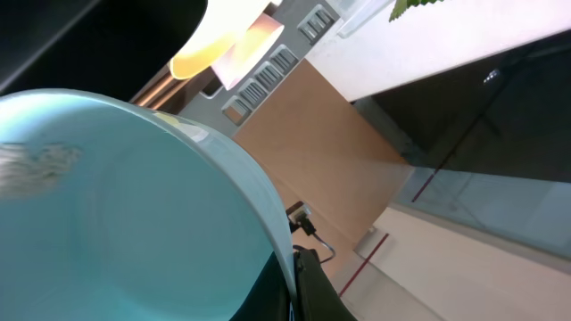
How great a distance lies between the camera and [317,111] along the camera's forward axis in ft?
3.836

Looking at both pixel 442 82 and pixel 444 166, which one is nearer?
pixel 442 82

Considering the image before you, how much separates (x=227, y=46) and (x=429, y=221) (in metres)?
2.055

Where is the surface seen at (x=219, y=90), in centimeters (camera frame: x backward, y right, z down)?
(-47.1, -11.0, -11.5)

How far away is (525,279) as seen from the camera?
4.474 feet

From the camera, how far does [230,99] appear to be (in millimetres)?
479

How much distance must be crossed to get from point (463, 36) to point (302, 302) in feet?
2.288

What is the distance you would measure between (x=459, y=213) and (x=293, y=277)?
6.964 ft

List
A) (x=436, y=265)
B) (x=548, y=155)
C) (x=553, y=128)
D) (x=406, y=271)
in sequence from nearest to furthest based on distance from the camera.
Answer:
(x=553, y=128)
(x=548, y=155)
(x=436, y=265)
(x=406, y=271)

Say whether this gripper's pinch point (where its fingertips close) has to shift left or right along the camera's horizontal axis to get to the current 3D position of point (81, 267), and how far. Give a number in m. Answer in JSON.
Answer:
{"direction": "left", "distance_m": 0.089}

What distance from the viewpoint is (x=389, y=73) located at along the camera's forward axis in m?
0.851

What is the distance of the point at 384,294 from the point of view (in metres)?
1.943

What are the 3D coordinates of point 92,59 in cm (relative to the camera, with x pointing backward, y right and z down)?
(-15.2, -10.4, -5.4)

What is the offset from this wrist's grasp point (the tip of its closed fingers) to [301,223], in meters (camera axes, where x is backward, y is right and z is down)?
(-0.438, 0.025, 0.080)

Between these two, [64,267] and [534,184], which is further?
[534,184]

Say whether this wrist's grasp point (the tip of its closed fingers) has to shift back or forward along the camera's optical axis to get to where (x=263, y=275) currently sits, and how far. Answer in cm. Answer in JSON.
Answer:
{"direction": "back", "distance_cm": 2.3}

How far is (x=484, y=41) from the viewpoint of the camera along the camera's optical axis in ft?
1.864

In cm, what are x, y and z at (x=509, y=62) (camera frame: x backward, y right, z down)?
(-92.4, 71.5, -31.7)

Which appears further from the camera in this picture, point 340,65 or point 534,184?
point 534,184

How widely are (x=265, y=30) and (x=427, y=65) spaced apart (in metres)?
0.537

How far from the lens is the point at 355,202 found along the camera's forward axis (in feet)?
4.345

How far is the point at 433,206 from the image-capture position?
2075 millimetres

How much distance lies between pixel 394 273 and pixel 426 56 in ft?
5.560

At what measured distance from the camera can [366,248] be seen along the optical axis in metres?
2.332

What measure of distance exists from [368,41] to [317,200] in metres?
0.695

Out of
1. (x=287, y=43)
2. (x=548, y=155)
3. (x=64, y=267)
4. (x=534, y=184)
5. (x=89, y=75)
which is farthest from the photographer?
(x=534, y=184)

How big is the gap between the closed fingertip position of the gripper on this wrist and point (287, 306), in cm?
3.2
